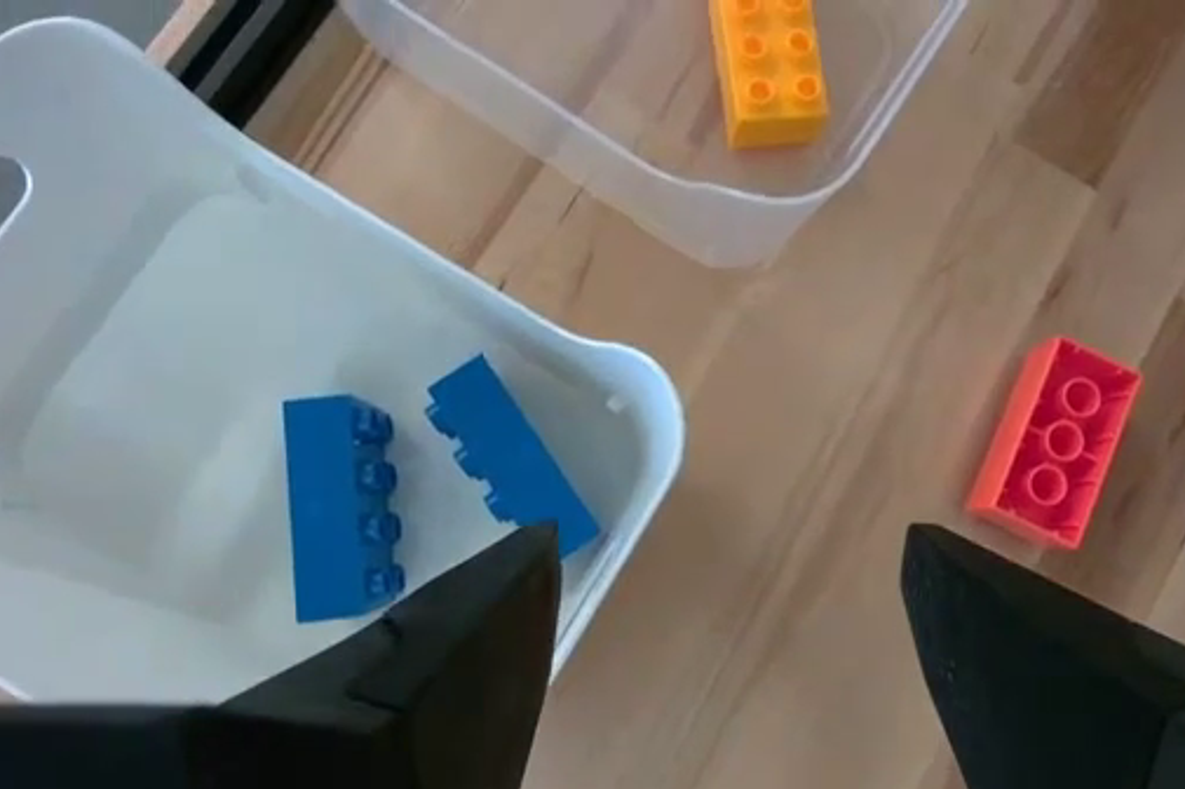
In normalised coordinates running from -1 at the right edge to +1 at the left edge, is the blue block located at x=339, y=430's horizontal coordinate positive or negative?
positive
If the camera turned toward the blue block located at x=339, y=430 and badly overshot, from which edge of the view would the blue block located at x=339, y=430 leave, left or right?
right
